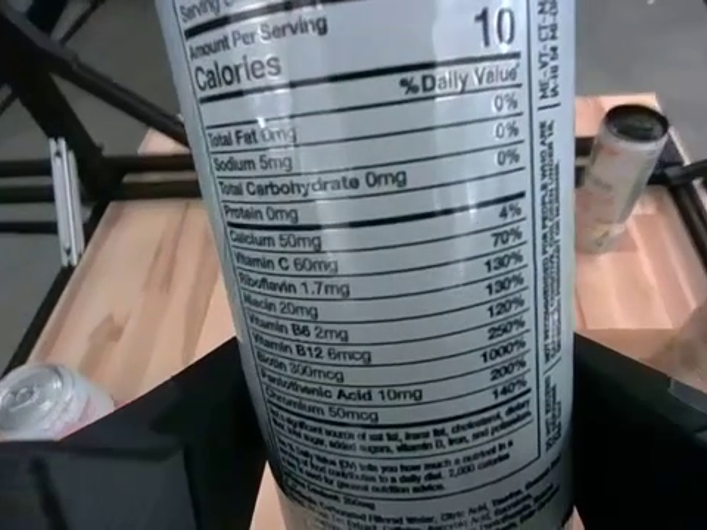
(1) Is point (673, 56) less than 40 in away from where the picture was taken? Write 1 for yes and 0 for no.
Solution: 0
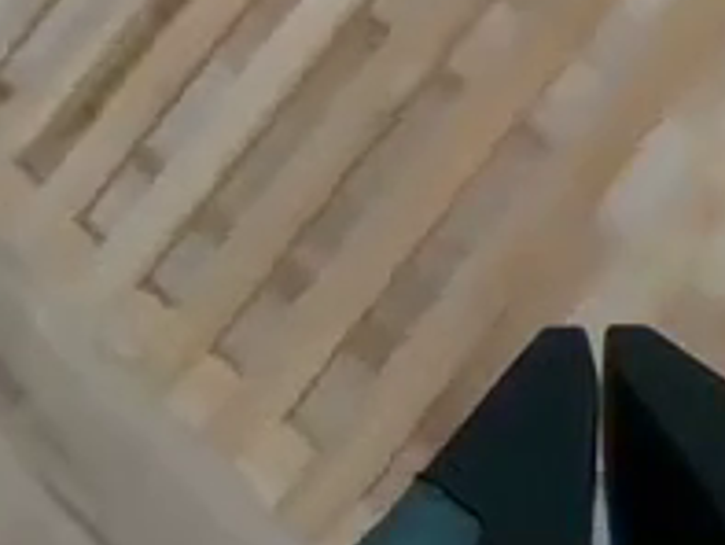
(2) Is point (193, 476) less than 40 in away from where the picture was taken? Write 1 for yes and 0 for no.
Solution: 1
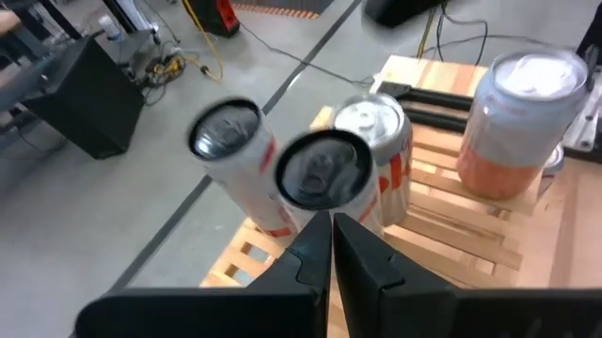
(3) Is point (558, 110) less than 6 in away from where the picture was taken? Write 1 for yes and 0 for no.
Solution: 0
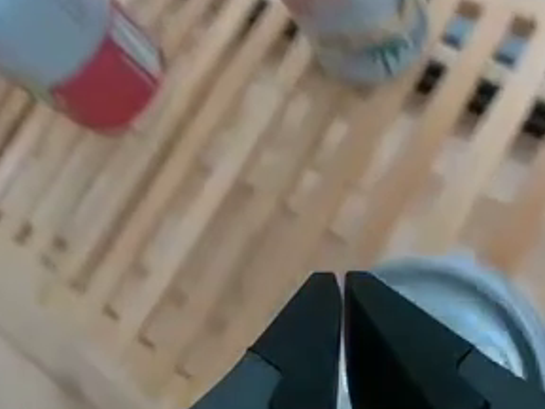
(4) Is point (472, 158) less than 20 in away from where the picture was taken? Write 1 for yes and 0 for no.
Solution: 1
